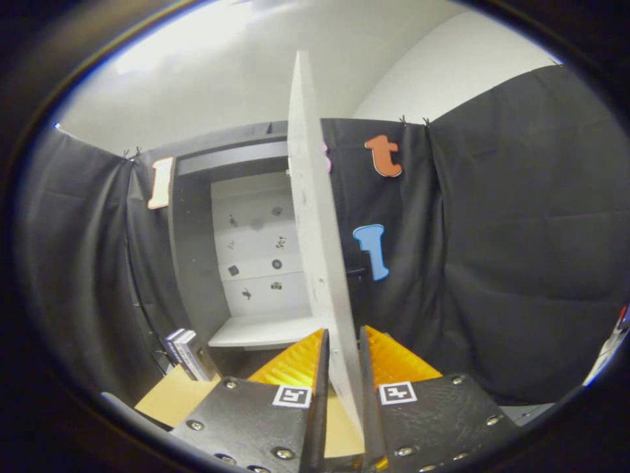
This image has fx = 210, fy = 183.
Q: depth of the point at (368,239)
Answer in a sentence.
A: The camera is 44.1 centimetres from the point at (368,239).
Q: Can you estimate how far the books at (188,355) is from the point at (256,163)? Tell me briefly.
A: About 37.5 centimetres apart.
Q: How distant is the point at (464,224) from the point at (365,211)? Tell me briefly.
A: About 23.3 centimetres.
Q: If you measured from the camera, would the point at (493,272) or the books at (188,355) be closer? Answer in a sentence.
A: The books at (188,355) are the nearer one.
Q: For this photo, is the point at (365,211) or the point at (256,163) closer to the camera? Answer in a sentence.
A: The closer one is the point at (256,163).
